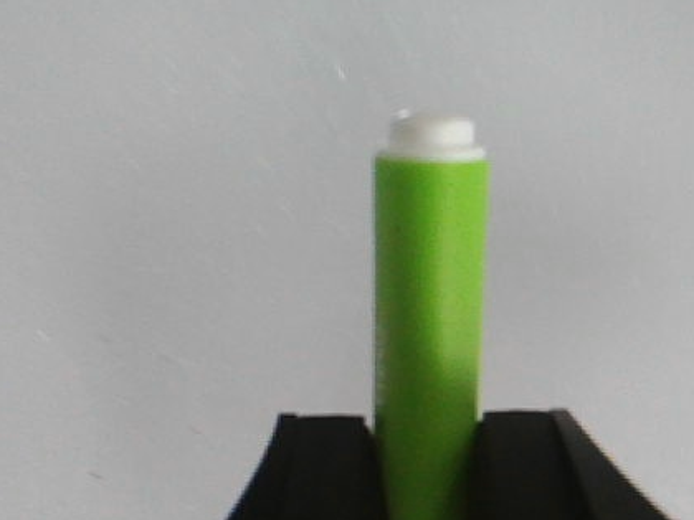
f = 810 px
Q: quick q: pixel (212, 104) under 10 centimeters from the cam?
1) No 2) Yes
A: 1)
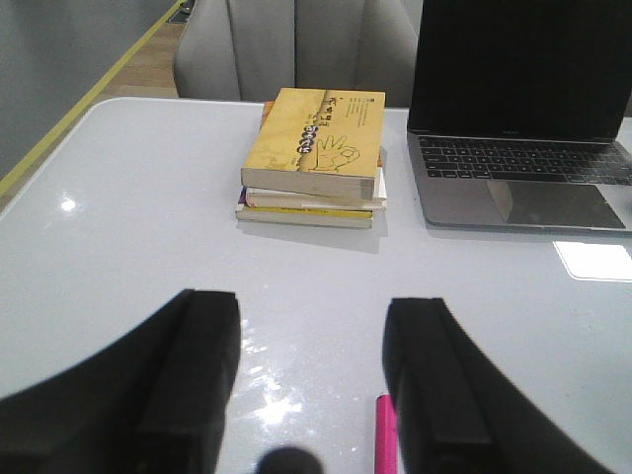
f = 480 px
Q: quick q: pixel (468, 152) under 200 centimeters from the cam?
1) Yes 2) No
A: 1)
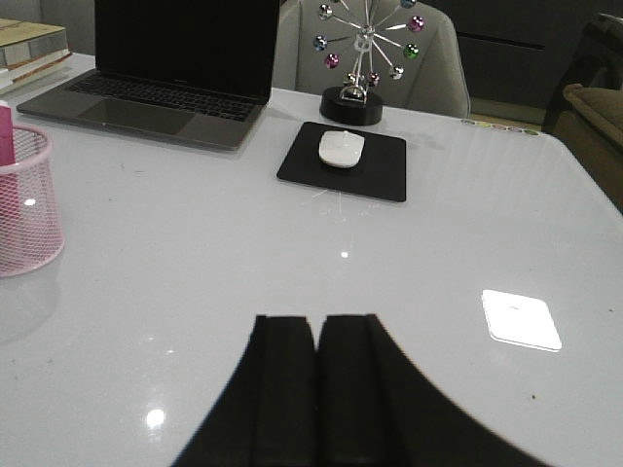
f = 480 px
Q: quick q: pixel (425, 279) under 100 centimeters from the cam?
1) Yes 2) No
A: 1)
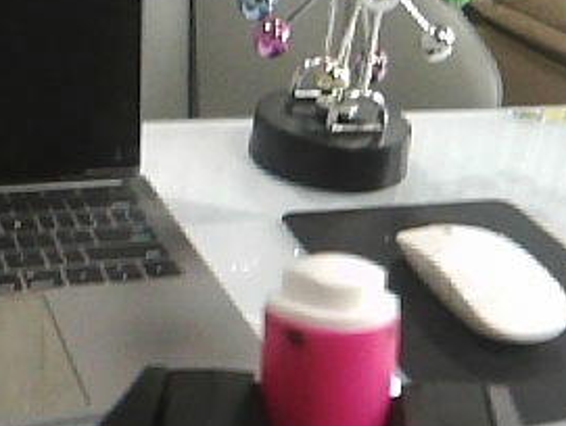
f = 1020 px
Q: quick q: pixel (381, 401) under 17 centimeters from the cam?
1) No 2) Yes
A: 2)
